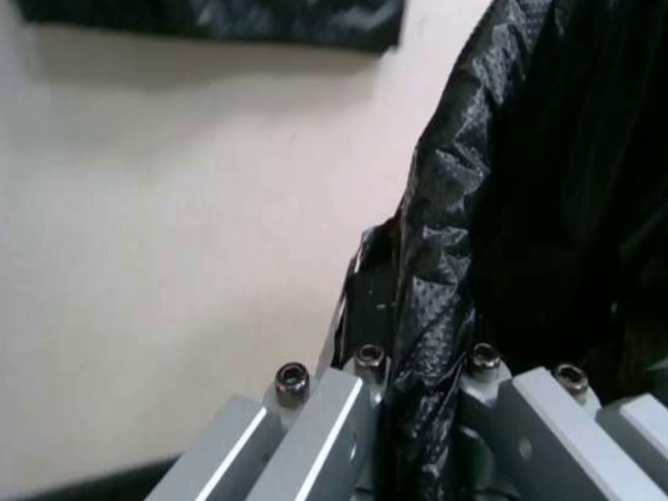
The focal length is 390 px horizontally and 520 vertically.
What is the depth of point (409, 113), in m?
0.409
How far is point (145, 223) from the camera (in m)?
0.340
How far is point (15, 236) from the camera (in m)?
0.303
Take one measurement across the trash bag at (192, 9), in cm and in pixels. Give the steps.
Physical span: about 27.5 cm
Opposite edges: (21, 9), (403, 9)
Apparent span = 403 - 21 = 382 px
